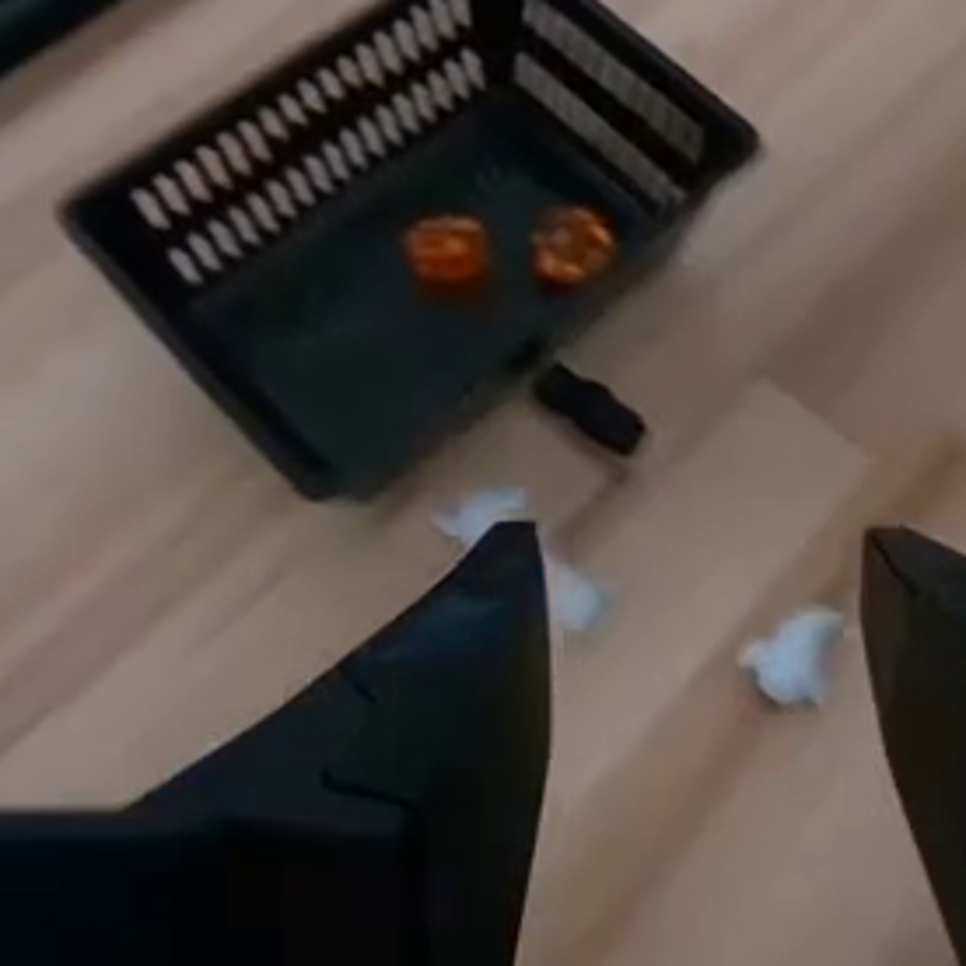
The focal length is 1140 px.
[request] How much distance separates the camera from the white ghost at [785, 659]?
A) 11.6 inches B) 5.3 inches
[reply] A
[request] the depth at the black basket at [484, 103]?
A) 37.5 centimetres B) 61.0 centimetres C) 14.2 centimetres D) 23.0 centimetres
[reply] A
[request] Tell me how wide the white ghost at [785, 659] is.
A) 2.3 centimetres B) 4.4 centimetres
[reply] A
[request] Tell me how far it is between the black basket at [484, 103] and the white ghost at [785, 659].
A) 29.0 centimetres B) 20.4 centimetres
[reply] B
